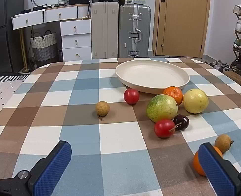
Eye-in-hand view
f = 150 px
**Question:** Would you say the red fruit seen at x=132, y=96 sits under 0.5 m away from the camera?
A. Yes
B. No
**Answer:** A

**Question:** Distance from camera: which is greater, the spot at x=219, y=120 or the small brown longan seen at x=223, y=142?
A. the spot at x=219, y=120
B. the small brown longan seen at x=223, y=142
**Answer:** A

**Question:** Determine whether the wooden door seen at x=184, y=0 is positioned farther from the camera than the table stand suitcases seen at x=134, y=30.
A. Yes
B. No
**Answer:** A

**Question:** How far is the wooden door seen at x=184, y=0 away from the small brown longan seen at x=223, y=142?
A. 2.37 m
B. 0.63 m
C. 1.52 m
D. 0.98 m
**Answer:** A

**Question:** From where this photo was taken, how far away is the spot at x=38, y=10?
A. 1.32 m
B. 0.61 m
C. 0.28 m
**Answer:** A

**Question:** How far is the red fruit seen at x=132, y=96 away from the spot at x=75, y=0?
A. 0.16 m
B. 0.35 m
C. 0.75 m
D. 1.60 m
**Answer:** D

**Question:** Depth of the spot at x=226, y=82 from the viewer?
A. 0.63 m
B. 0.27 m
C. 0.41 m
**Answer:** C

